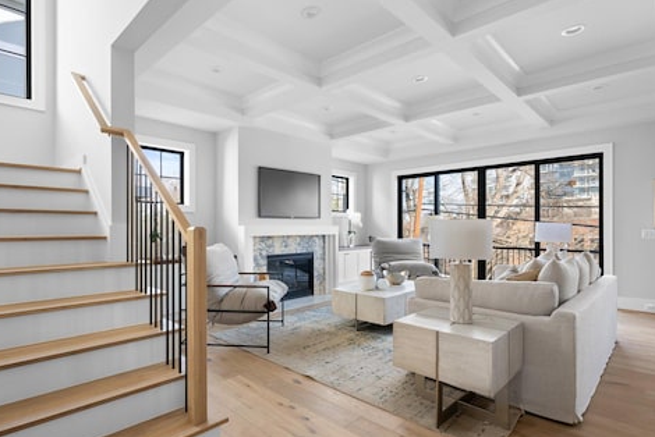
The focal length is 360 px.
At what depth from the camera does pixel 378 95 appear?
4945 mm

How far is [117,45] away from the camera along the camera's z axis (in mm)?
2611

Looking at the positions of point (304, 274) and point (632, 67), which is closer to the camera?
point (632, 67)

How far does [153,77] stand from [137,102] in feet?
1.23

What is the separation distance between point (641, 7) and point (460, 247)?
258 centimetres

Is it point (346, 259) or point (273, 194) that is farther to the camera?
point (346, 259)

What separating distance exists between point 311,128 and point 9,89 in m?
4.01

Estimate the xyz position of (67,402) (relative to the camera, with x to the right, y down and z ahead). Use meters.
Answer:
(-1.20, 0.85, 1.55)

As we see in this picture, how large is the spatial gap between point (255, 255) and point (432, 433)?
12.4 ft

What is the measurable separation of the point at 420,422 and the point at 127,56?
3.27 metres

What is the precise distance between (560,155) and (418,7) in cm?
457

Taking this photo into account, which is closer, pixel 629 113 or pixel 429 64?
pixel 429 64

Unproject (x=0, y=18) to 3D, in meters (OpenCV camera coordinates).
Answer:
(-3.33, -2.03, 3.45)

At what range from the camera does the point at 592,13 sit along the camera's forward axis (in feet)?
10.7

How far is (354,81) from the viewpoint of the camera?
3.92m

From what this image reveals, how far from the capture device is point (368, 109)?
5.05 metres

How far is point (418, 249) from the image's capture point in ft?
22.3

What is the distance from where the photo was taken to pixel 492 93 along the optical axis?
468cm

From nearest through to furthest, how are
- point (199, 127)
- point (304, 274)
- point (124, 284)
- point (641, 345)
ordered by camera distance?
point (124, 284), point (641, 345), point (199, 127), point (304, 274)

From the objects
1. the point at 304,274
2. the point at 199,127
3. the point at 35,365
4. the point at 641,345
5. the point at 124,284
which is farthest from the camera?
the point at 304,274

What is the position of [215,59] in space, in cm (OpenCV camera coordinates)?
(-121, -169, 382)

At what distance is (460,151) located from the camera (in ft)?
23.1

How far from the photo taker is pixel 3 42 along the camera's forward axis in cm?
345
